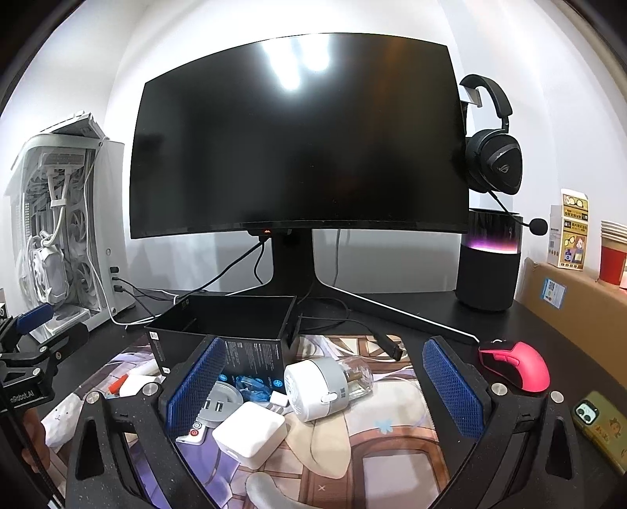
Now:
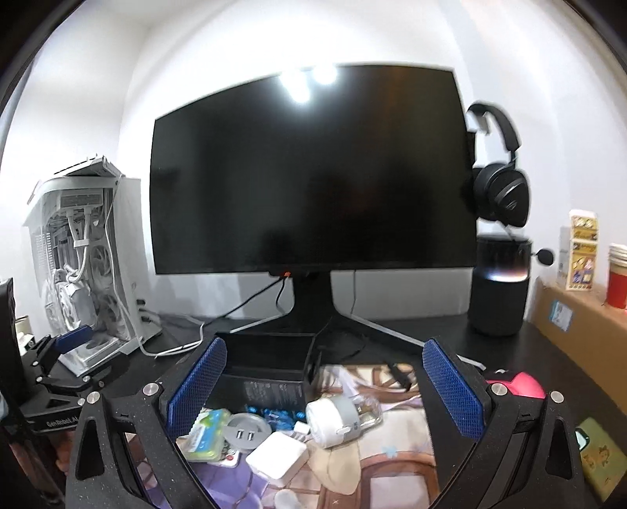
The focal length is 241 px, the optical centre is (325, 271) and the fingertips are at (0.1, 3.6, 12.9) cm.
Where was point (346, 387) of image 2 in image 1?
[329, 354]
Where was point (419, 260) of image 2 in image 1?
[408, 221]
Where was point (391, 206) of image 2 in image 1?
[380, 166]
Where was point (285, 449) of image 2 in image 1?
[260, 423]
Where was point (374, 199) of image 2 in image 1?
[363, 158]
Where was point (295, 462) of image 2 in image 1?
[271, 439]
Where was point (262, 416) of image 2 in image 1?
[233, 384]
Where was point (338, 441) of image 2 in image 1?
[323, 412]
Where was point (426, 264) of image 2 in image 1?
[415, 225]
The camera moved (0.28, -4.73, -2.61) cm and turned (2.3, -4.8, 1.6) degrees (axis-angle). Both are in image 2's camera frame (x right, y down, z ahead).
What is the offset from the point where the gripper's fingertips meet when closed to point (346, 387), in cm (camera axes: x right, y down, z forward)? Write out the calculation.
In image 1: (329, 354)
Lens distortion: too large to triangulate
Depth ~ 33.2 cm
Right of the camera ~ 3.2 cm
Down from the camera ~ 17.5 cm
Offset = (right, down, depth) - fingertips = (3.2, 17.5, 33.2) - (0.1, 3.6, 12.9) = (3.1, 13.9, 20.3) cm
Between the fingers? no
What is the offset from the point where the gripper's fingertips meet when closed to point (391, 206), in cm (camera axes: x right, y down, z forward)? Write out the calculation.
In image 1: (380, 166)
Lens distortion: too large to triangulate
Depth ~ 33.4 cm
Right of the camera ~ 9.7 cm
Down from the camera ~ -9.4 cm
Offset = (right, down, depth) - fingertips = (9.7, -9.4, 33.4) - (0.1, 3.6, 12.9) = (9.6, -13.0, 20.5) cm
Between the fingers? no
